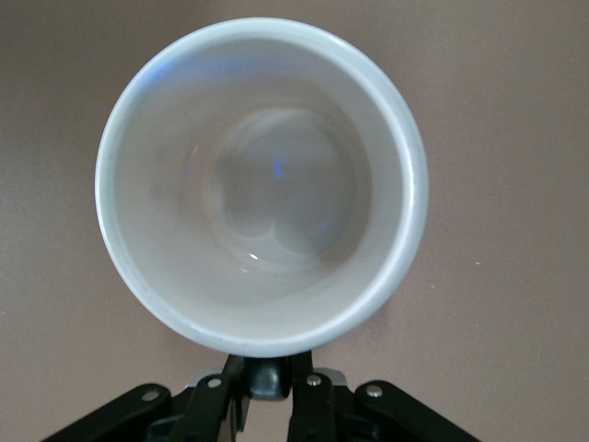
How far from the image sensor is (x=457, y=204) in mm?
182

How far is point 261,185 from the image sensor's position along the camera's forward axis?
0.184m

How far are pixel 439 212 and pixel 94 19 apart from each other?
20.5 centimetres

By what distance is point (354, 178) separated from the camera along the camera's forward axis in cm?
17.7

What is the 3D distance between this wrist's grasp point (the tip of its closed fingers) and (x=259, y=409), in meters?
0.056

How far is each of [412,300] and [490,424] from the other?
8.1cm

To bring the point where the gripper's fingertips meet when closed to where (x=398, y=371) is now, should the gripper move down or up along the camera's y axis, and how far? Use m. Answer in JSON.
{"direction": "down", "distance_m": 0.021}

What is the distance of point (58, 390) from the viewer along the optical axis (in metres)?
0.202

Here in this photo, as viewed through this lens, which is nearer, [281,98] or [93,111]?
[281,98]

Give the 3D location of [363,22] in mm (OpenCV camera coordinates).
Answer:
(34, -100, 177)

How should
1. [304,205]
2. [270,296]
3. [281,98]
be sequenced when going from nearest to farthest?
[270,296], [281,98], [304,205]

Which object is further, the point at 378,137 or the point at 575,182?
the point at 575,182

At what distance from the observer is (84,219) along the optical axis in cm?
19.3

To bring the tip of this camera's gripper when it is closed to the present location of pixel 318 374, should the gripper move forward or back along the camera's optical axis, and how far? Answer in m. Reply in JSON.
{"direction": "back", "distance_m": 0.043}

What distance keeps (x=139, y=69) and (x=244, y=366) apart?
156 millimetres

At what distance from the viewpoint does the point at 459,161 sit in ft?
0.591

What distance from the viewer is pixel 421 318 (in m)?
0.188

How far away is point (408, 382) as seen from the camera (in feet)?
0.627

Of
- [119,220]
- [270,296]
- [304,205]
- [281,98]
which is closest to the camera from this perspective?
[119,220]

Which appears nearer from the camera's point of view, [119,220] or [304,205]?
[119,220]

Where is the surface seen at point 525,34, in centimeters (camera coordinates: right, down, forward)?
(11.2, -9.2, 17.3)

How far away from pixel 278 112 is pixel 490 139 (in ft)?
0.353

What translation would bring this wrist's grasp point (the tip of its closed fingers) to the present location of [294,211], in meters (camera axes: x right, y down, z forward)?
(0.009, -0.065, 0.021)

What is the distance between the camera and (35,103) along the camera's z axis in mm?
189

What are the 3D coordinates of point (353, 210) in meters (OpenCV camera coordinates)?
(0.029, -0.006, 0.179)
